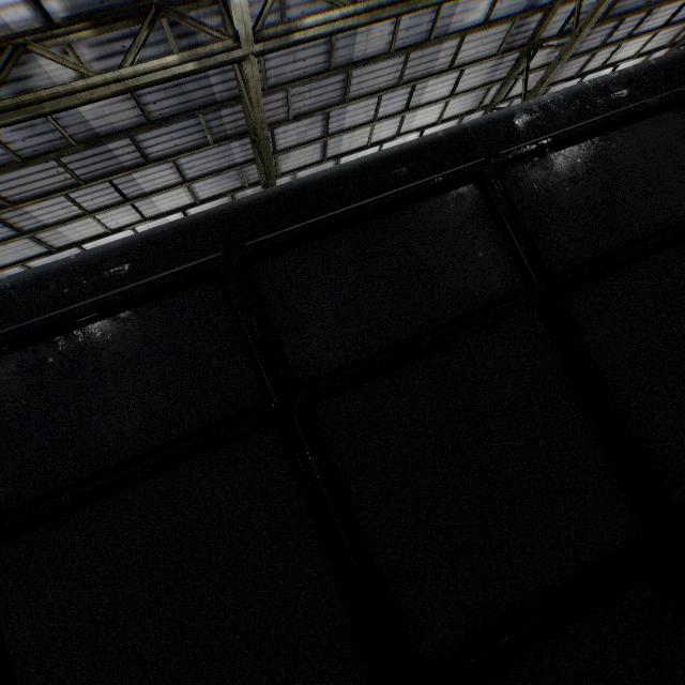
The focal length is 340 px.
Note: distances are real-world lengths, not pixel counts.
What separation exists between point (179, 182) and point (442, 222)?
8.27 meters

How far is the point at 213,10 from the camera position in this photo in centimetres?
534

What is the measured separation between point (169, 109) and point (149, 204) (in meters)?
2.91

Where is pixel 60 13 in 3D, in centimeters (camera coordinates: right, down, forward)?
(-383, -447, 465)

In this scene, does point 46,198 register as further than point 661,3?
No

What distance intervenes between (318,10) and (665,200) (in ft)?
21.2

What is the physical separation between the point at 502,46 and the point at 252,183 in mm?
7261

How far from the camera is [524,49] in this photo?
9016 mm

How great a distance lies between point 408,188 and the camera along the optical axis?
2.45m

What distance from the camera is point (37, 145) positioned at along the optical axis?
6.20m

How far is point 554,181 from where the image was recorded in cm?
264

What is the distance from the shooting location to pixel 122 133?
21.6 feet

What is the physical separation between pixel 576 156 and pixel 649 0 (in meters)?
12.1

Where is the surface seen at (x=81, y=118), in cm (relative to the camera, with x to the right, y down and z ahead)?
(-462, -397, 607)

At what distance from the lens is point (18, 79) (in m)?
5.16

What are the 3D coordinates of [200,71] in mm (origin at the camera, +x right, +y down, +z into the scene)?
(-2051, -3924, 4953)

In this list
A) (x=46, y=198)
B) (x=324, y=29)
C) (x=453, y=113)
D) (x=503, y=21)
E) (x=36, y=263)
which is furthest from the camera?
(x=453, y=113)

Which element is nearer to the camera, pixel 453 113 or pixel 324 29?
pixel 324 29

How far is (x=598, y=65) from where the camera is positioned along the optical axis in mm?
11336

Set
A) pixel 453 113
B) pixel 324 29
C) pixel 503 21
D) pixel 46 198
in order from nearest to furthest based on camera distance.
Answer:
pixel 324 29, pixel 46 198, pixel 503 21, pixel 453 113

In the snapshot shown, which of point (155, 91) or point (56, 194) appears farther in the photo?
point (56, 194)

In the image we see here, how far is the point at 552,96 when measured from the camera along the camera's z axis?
2.69 m

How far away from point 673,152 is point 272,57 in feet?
21.8
